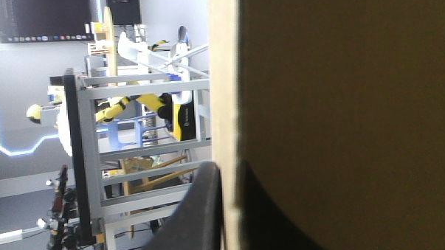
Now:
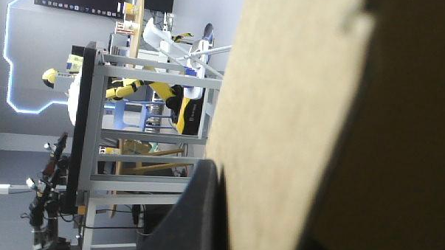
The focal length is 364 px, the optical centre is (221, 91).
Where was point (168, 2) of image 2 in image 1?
[135, 13]
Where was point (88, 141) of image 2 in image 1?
[90, 168]
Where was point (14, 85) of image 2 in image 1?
[0, 129]
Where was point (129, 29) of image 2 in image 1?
[103, 49]
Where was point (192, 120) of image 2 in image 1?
[188, 125]
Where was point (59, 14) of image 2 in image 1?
[28, 48]
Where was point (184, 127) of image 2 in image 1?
[181, 133]
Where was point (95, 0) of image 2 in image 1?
[62, 26]
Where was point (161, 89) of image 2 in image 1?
[150, 101]
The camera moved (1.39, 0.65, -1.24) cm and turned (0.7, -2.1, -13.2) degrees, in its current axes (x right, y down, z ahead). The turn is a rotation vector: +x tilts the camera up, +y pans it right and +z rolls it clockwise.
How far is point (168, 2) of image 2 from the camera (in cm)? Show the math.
Match in image 1: (135, 13)
Lens distortion: small
Without the rotation = (135, 13) rotated by (-0.7, 2.1, 13.2) degrees = (168, 2)
Disparity in x = 168 − 168 = 0 px, too small to triangulate
Depth by eye ≈ 497.7 cm
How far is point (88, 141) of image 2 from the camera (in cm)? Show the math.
Match in image 1: (90, 168)
Lens distortion: small
Without the rotation = (90, 168) rotated by (-0.7, 2.1, 13.2) degrees = (90, 141)
Disparity in x = 90 − 88 = 2 px, too small to triangulate
Depth by eye ≈ 174.3 cm
